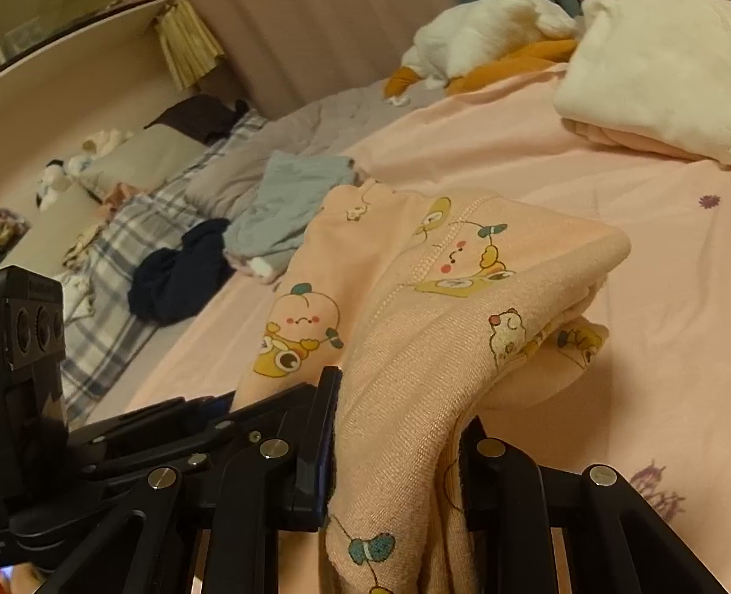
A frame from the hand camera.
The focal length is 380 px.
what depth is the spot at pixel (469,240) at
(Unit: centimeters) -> Around 12.9 centimeters.
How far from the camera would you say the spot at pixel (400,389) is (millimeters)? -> Around 86 millimeters.
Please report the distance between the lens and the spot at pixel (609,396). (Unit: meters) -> Around 0.200 meters.
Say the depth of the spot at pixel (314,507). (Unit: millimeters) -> Around 69 millimeters.
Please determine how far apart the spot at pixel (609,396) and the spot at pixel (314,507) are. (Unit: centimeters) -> Around 21.4 centimeters.
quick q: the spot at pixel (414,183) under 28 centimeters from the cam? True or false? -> False.
